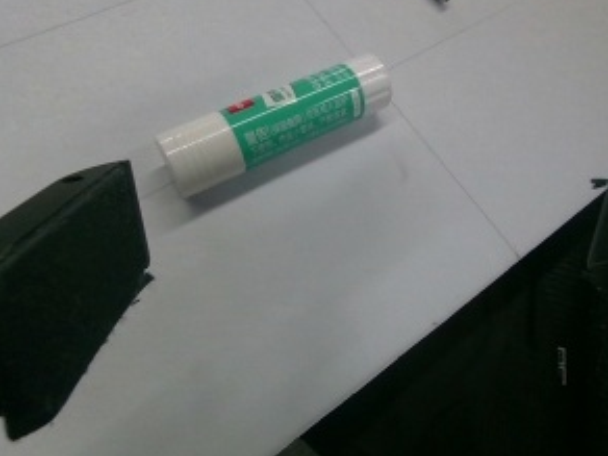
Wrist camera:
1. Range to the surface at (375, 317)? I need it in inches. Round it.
7 inches
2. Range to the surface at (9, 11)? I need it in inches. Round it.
8 inches
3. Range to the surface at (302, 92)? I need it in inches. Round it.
7 inches
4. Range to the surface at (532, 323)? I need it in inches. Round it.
9 inches
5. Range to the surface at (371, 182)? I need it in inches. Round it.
8 inches
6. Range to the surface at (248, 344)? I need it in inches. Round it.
7 inches
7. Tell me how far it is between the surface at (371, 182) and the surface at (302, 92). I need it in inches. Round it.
2 inches
